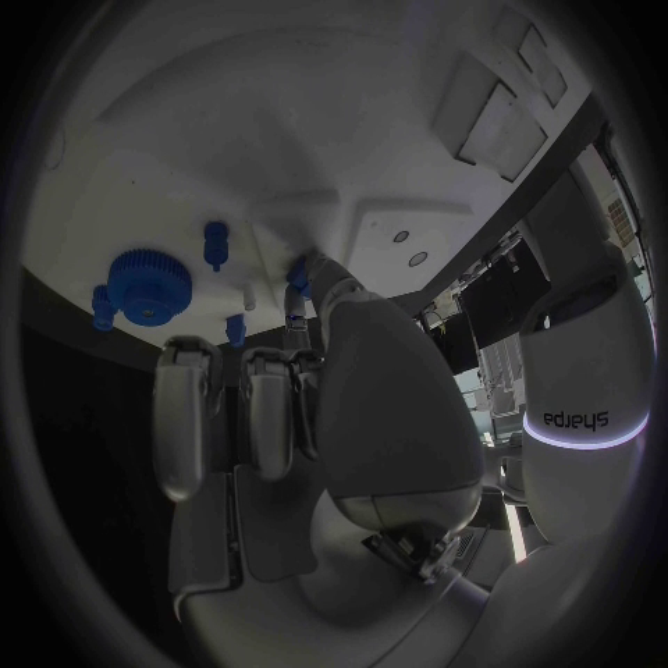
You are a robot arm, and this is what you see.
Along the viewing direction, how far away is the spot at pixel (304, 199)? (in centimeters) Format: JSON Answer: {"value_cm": 9.0}
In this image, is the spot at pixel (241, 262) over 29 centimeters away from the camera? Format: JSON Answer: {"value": false}
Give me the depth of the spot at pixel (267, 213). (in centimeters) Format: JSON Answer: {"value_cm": 8.6}
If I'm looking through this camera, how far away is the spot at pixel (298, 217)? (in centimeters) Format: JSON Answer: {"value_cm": 9.6}
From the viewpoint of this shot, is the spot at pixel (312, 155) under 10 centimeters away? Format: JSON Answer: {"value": true}
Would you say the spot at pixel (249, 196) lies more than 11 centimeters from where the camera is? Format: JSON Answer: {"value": false}
